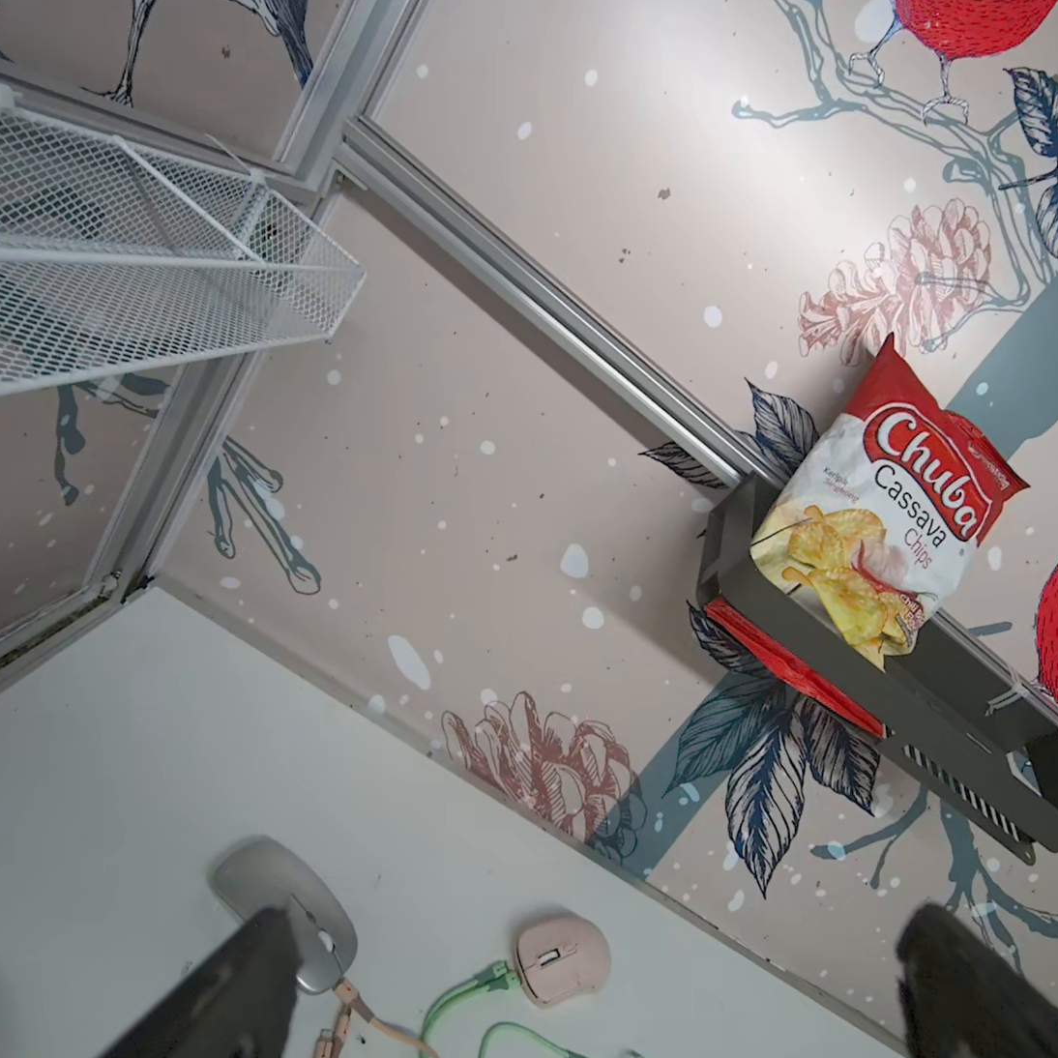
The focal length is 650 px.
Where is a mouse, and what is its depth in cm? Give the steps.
Pixel: (260, 878)
Edge pixels: (234, 848), (345, 972)
Size in pixels = √((345 - 234)² + (972 - 848)²) = 166 px
Physical size ≈ 11.2 cm
Depth = focal length × physical size / size in pixels = 650 × 11.2 / 166 = 43.9 cm
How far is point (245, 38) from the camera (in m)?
0.391
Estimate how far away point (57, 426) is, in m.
0.448
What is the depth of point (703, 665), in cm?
69.1
